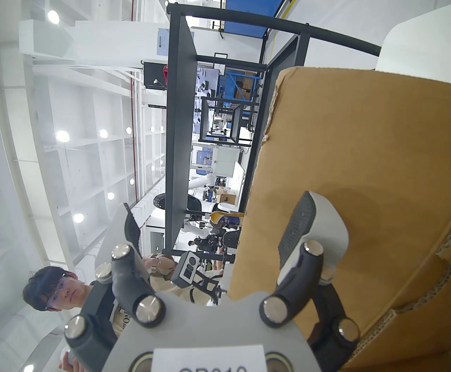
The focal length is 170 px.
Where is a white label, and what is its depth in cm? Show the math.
Location: (234, 358)
Opposite edges: (153, 358), (265, 358)
Apparent span = 265 - 153 = 112 px
Physical span ~ 3.2 cm
Distance from the camera = focal length * physical span / apparent span = 170 * 3.2 / 112 = 4.9 cm
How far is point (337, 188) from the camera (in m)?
0.10
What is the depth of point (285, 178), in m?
0.11
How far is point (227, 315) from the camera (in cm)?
5.7
